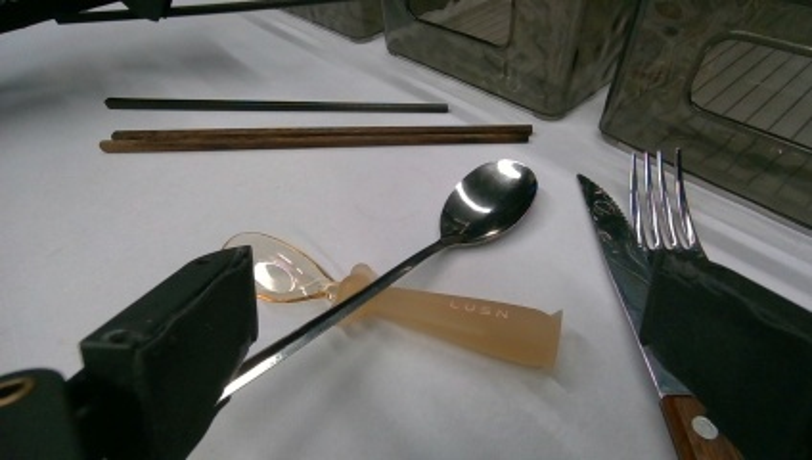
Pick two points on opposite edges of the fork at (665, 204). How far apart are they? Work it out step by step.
Real span ≈ 2.4 cm
Opposite edges: (630, 213), (686, 200)
Span in pixels = √((686 - 630)² + (213 - 200)²) = 57 px
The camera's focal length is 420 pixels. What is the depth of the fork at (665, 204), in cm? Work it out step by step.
Depth = focal length · real span / span in pixels = 420 · 2.4 / 57 = 17.7 cm
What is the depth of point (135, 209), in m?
0.213
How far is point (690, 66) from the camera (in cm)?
16.3
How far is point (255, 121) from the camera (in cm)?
25.9
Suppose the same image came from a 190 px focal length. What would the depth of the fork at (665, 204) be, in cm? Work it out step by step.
Depth = focal length · real span / span in pixels = 190 · 2.4 / 57 = 8.0 cm
